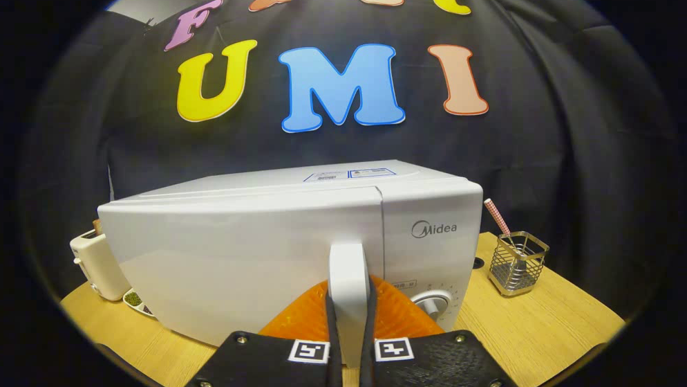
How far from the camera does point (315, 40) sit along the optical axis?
1.735ft

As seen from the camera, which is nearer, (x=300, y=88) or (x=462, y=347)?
(x=462, y=347)

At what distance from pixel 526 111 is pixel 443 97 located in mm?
289

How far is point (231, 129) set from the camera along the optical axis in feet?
1.908

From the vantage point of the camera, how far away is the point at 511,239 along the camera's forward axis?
317mm

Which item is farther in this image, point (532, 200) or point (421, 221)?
point (532, 200)

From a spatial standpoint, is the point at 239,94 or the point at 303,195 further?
the point at 239,94

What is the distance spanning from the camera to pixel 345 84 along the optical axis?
548mm

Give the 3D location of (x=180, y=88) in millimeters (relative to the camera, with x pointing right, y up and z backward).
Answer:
(-578, 419, -554)

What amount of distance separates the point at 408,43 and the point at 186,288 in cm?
78.3

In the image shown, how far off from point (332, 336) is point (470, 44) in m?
0.861

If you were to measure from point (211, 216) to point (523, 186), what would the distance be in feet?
2.402

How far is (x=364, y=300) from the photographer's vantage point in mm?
103

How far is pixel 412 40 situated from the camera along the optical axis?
1.684 ft

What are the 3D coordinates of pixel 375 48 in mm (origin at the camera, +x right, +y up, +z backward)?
(88, 484, -524)

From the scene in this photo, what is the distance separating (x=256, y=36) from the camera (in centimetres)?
52.9

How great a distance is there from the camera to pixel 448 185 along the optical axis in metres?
0.135

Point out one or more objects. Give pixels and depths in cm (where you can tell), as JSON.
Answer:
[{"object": "wire mesh holder", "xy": [518, 263]}, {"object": "door handle", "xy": [348, 280], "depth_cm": 10.8}, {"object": "cream toaster", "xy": [96, 266]}, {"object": "small dish", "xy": [137, 303]}, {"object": "striped straw", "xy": [497, 216], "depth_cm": 31.7}, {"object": "white microwave", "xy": [263, 253], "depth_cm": 13.4}]
